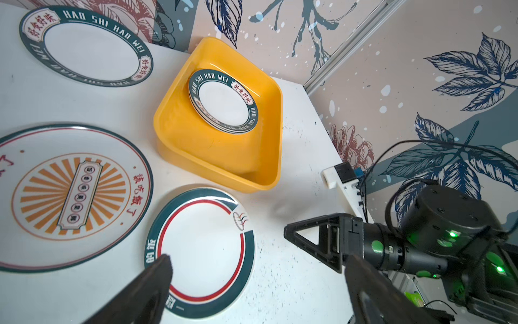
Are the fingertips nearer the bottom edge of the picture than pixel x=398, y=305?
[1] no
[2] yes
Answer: 1
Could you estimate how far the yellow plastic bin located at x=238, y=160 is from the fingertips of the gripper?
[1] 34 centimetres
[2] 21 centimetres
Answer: 1
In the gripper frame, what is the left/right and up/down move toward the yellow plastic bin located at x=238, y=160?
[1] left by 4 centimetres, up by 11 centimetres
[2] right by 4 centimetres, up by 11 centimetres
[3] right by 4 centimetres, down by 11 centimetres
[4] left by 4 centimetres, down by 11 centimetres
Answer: 4
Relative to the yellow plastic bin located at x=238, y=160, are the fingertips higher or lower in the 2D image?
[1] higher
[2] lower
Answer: 2
